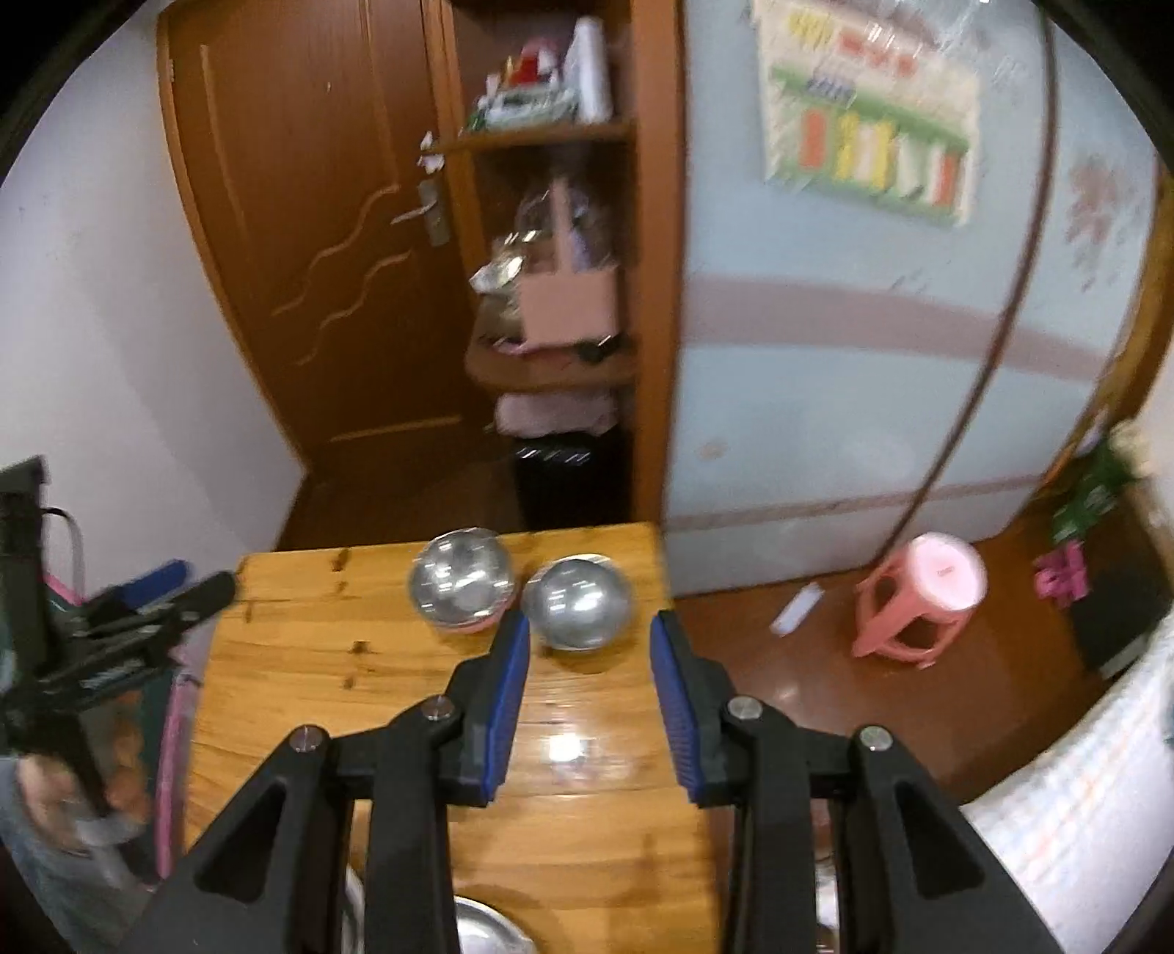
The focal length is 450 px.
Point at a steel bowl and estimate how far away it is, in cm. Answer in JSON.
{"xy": [577, 604], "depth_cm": 47.7}
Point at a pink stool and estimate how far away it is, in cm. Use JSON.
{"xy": [939, 574], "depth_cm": 88.0}
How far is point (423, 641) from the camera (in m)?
0.490
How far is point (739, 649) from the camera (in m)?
1.139
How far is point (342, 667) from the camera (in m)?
0.467
